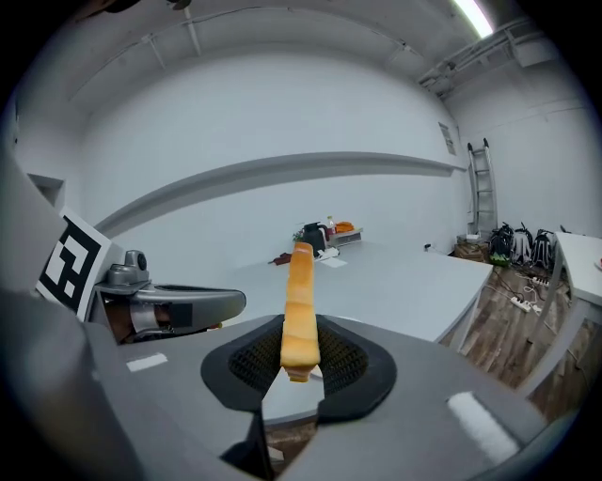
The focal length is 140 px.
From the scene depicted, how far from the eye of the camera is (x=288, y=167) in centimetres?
103.1

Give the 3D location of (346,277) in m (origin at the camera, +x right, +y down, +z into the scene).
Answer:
(0.172, 0.140, 0.520)

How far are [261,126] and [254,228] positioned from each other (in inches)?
29.55

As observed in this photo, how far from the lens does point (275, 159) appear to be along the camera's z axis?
90.1cm

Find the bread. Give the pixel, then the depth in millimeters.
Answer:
(299, 305), 102 millimeters

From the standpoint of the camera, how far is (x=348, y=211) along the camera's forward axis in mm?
1160

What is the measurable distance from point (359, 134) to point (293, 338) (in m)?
1.418

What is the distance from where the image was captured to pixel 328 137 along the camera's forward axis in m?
0.937

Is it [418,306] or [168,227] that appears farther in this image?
[168,227]

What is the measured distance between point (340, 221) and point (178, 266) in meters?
1.354

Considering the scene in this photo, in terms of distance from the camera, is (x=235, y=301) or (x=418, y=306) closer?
(x=235, y=301)

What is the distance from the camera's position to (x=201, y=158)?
76.7 cm

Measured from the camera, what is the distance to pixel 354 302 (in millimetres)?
363

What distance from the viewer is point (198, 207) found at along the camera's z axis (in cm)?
90.5

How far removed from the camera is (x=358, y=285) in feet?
1.449

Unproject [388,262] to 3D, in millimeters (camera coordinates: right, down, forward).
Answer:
(372, 92, 547)

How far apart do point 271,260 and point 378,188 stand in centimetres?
117.9

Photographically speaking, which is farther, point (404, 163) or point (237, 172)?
point (404, 163)
